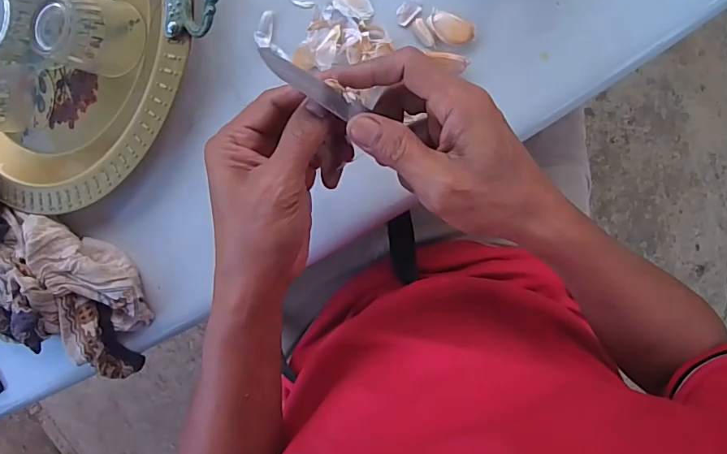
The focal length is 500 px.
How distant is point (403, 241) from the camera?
471 millimetres

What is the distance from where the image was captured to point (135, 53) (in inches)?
14.73

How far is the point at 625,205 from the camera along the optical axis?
1022 millimetres

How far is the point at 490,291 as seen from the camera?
420mm

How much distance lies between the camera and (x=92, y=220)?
0.418 meters

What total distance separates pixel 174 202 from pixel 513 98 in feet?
0.967

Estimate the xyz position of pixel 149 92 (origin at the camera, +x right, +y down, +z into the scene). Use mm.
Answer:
(-170, -100, 358)

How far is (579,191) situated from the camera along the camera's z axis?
0.523 m

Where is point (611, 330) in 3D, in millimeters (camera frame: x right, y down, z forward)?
(173, 79, 320)

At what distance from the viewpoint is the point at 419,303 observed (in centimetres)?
41.4

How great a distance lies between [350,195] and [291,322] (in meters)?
0.185

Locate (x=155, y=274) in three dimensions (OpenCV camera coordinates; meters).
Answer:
(-0.188, 0.048, 0.427)

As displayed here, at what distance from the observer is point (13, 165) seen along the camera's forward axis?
1.362ft

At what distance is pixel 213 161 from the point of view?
0.284 meters
